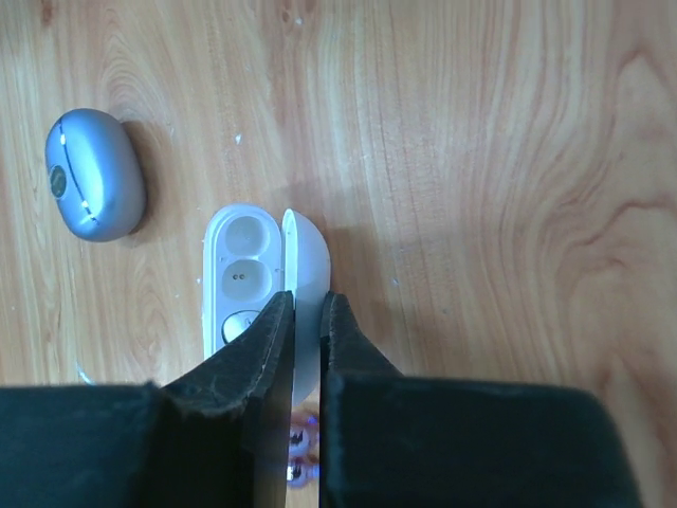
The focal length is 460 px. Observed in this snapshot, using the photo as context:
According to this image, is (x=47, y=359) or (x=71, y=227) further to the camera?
(x=47, y=359)

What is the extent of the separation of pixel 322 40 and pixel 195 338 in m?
0.138

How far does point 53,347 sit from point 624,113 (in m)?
0.297

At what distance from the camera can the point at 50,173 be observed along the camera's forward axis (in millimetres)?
209

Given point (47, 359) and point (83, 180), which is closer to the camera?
point (83, 180)

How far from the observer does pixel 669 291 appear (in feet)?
0.407

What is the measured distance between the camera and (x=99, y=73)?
0.229m

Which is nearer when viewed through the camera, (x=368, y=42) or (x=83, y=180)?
(x=368, y=42)

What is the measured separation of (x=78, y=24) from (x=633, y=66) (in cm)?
25.5

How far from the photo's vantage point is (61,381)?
0.849 feet

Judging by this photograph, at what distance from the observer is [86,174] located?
196mm

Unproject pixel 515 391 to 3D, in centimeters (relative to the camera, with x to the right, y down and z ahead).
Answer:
(1.3, 1.0, 3.4)

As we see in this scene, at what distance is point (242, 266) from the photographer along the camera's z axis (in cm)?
14.8

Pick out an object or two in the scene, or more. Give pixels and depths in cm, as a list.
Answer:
- white case lid (309, 253): 13.9 cm

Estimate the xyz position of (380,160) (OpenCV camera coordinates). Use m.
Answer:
(0.015, -0.033, 0.160)

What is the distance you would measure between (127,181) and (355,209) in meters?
0.108

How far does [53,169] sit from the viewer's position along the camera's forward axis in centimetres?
20.6

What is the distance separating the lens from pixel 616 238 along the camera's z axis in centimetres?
12.9
